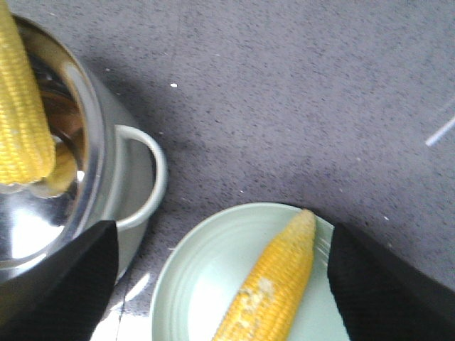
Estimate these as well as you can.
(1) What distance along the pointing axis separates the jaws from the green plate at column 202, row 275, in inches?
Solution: Roughly 5.9 inches.
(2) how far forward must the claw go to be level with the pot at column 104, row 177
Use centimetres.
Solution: It's 10.1 centimetres.
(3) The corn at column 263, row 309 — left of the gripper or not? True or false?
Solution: False
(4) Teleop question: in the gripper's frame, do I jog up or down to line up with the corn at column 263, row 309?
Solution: Move the gripper down.
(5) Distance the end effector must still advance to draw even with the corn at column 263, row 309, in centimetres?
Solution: 10.4 centimetres forward.
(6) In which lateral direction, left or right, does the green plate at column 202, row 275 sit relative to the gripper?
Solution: Left, as far as I can tell.
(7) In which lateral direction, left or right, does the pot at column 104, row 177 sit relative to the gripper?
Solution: From what I can see, left.
